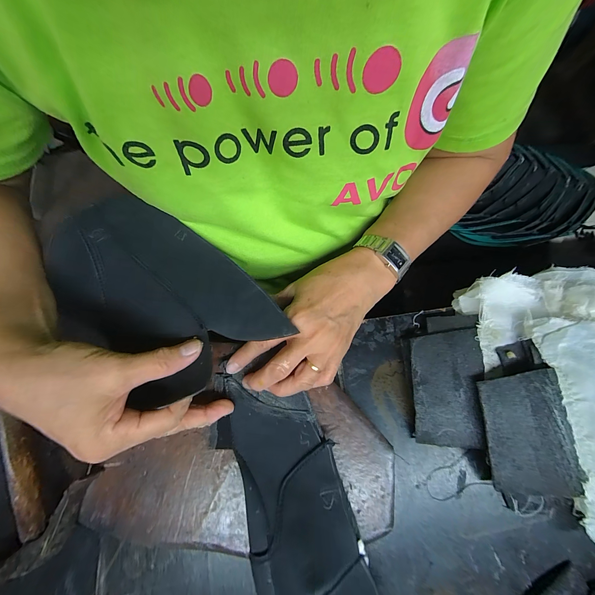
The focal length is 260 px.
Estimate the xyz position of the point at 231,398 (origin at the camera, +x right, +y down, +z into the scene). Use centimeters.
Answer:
(-6.3, 9.6, 24.2)

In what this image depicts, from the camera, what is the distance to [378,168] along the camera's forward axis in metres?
0.20

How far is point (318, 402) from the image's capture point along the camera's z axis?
246mm

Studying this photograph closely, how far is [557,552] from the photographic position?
9.07 inches

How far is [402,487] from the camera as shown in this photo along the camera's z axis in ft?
0.81

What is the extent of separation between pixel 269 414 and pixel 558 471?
0.25m

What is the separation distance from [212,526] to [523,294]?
1.252ft

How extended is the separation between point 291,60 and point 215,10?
0.143ft

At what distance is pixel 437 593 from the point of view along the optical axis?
0.22 metres

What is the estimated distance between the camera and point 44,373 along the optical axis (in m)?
0.15

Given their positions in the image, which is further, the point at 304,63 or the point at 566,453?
the point at 566,453

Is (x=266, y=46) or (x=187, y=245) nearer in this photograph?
(x=266, y=46)

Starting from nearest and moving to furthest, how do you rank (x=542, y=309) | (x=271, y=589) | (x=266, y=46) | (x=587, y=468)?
(x=266, y=46), (x=271, y=589), (x=587, y=468), (x=542, y=309)

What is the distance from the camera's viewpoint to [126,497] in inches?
8.91

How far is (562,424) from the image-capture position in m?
0.21

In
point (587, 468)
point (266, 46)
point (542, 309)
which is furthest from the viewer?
point (542, 309)

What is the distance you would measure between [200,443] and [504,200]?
591 mm

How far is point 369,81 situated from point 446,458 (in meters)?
0.32

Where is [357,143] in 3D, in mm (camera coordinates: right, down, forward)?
(43, -109, 182)

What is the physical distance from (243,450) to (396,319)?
20.5cm

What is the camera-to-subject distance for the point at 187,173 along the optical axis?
0.592 ft

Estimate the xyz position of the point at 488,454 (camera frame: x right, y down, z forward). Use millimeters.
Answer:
(175, 144, 234)

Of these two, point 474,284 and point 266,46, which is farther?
point 474,284
